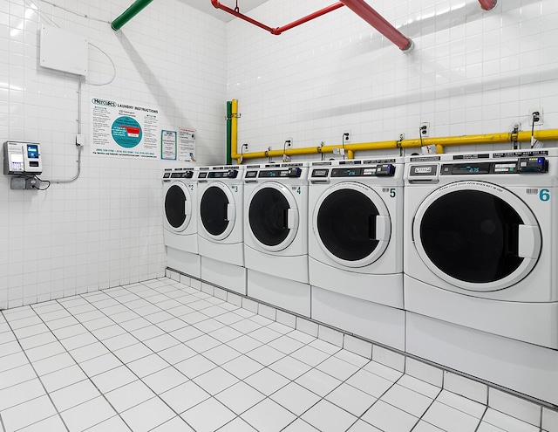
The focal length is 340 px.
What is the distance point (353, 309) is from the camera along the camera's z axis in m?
2.28

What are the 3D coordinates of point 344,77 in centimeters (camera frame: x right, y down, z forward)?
(65, -136, 334)

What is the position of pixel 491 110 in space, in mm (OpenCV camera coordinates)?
(1578, -784, 2527)

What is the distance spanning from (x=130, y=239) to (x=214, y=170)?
135cm

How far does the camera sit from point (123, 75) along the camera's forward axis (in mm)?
3635

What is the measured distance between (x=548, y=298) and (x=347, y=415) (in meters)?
1.07

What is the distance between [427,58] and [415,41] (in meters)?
0.20

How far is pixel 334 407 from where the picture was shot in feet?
5.63

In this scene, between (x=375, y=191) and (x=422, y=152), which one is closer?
(x=375, y=191)

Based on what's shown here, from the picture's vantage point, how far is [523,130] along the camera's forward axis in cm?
240

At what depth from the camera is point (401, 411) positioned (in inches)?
66.4

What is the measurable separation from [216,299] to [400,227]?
199 cm

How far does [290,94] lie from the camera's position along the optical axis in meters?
3.83

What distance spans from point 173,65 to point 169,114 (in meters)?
0.59

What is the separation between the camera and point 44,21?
3.10 m

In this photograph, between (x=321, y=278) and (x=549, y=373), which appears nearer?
(x=549, y=373)

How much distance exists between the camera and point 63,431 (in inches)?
59.5

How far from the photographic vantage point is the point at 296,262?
2553 millimetres

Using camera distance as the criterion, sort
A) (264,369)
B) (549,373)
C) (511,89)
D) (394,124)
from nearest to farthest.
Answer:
(549,373), (264,369), (511,89), (394,124)

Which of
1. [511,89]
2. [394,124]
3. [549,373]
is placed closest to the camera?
[549,373]

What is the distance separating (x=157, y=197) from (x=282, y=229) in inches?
79.5

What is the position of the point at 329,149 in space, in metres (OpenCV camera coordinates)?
(0.50, -0.66, 3.40)

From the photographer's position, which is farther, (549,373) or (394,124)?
(394,124)
